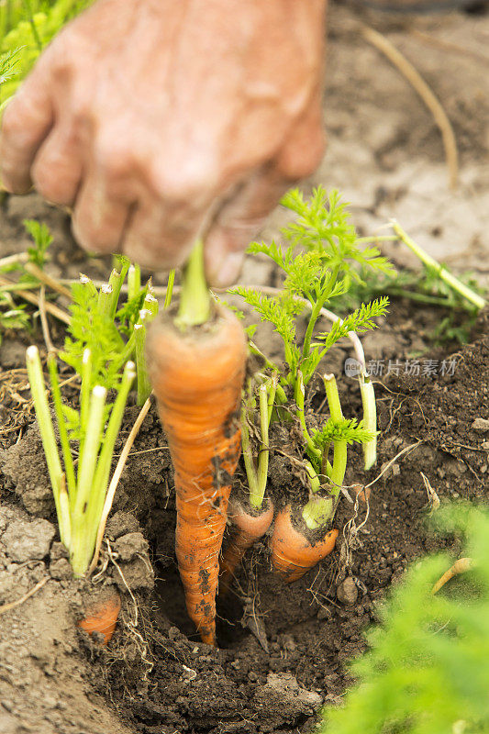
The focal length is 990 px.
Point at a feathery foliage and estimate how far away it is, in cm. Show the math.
Position in the image: (315, 278)
Edges: (304, 383), (322, 188)
Apparent size = sqrt((322 - 304)^2 + (383 - 188)^2) = 196 px
True size ≈ 9.2 cm
Distance = focal length * true size / apparent size = 990 * 9.2 / 196 = 46.5 cm
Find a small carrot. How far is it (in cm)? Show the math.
Position in the image: (199, 439)
Edges: (188, 274), (207, 643)
Apparent size = sqrt((207 - 188)^2 + (643 - 274)^2) = 369 px
True size ≈ 16.4 cm
Distance = focal length * true size / apparent size = 990 * 16.4 / 369 = 44.0 cm
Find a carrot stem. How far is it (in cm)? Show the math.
Position in the image: (106, 461)
Edges: (84, 571), (128, 361)
Apparent size = sqrt((128 - 84)^2 + (571 - 361)^2) = 215 px
True size ≈ 9.4 cm
Distance = focal length * true size / apparent size = 990 * 9.4 / 215 = 43.3 cm
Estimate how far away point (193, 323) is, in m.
0.409
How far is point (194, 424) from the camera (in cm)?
43.4
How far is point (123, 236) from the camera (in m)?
0.378
